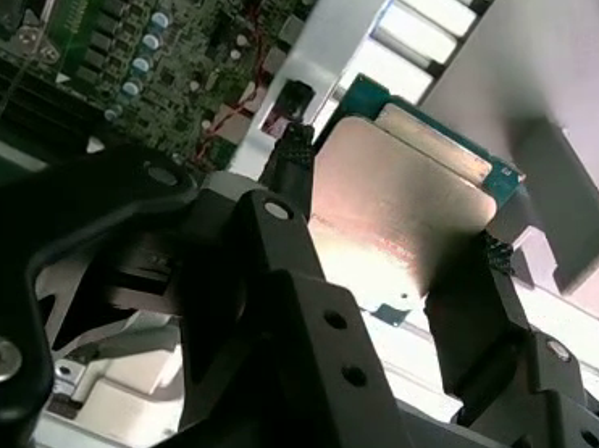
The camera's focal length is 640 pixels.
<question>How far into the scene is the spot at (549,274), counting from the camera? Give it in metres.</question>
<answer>about 0.410 metres</answer>
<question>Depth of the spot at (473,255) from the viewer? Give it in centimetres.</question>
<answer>about 14.6 centimetres</answer>
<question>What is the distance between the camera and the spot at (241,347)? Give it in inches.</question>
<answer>about 3.6 inches</answer>
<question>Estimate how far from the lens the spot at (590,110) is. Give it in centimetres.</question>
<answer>about 35.2 centimetres</answer>
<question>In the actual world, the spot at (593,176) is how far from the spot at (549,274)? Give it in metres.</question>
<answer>about 0.073 metres</answer>
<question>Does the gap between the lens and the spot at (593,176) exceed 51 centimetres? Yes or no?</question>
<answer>no</answer>
